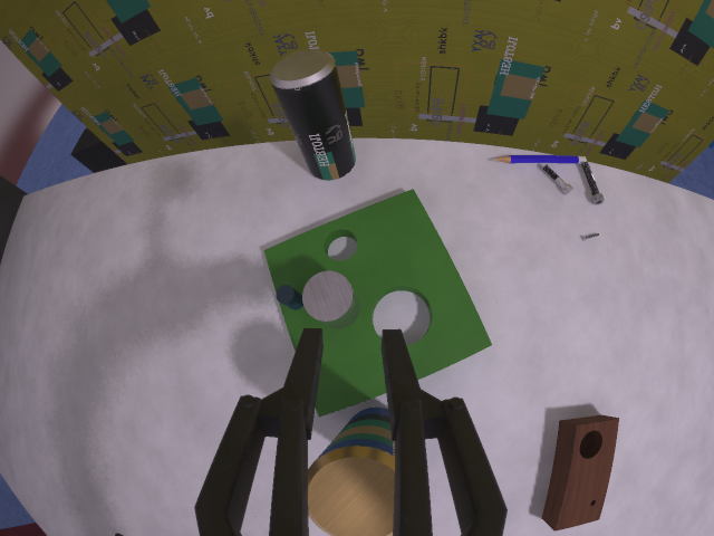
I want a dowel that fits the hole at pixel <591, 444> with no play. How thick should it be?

2.6 centimeters

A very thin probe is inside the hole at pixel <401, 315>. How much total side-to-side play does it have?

5.0 centimeters

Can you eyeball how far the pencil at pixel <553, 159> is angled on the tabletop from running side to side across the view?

4 degrees

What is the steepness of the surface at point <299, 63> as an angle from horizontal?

0 degrees

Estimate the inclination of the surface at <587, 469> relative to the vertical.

90 degrees

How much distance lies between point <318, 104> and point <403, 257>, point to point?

14.5 centimeters

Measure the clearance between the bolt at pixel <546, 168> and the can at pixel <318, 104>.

21.1 centimeters

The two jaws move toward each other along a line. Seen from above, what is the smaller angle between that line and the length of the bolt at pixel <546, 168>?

53 degrees

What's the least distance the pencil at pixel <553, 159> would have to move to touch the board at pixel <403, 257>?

10.1 centimeters

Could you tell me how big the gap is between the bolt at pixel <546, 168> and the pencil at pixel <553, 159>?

0.4 centimeters

